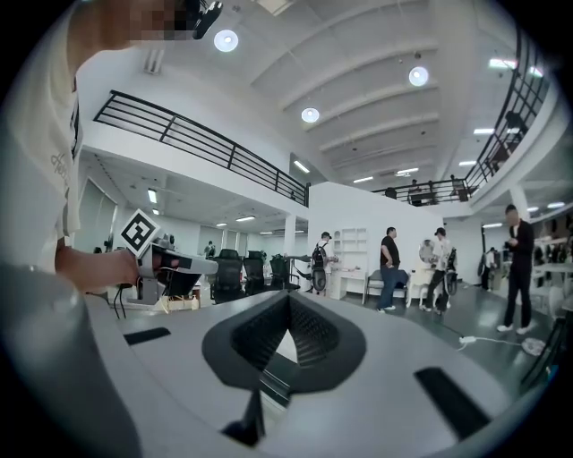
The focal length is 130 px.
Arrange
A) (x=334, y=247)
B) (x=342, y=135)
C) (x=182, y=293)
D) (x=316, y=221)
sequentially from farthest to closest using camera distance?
(x=342, y=135), (x=316, y=221), (x=334, y=247), (x=182, y=293)

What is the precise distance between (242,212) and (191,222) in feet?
10.442

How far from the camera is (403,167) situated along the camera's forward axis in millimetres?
5661

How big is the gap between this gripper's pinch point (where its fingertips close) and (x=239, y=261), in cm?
243.5

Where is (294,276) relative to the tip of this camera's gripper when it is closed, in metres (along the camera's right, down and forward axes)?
(0.160, 1.141, 2.991)

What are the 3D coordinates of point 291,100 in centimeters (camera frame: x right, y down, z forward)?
(13.2, -444.9, 373.7)

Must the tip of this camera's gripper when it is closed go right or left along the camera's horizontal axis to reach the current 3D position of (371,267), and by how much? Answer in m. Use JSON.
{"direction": "right", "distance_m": 2.175}

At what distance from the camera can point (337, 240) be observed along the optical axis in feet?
12.390

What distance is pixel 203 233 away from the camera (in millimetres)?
6000

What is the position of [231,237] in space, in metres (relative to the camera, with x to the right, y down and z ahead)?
(-2.902, 0.557, 6.669)

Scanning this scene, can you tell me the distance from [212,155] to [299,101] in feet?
12.604

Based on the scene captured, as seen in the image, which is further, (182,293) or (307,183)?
(307,183)

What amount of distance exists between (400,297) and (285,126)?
258.25 inches

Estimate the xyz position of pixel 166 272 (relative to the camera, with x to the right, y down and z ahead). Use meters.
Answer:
(-0.225, 0.085, 0.193)

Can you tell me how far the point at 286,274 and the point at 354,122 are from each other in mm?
6164

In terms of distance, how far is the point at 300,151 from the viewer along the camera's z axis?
5.212 m

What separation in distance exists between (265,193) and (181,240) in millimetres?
5209

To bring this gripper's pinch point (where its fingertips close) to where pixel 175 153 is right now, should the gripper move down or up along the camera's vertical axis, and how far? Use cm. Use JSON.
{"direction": "up", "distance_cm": 136.8}

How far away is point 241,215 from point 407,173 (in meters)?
8.763

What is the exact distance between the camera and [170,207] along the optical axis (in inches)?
170.30

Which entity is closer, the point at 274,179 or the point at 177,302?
the point at 177,302

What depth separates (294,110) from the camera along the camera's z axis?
166.87 inches

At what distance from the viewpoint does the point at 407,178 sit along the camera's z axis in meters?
6.010

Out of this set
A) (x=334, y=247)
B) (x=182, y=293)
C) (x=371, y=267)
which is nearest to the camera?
(x=182, y=293)

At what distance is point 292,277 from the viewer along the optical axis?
3117 millimetres

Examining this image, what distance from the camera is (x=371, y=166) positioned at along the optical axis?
6.556 meters
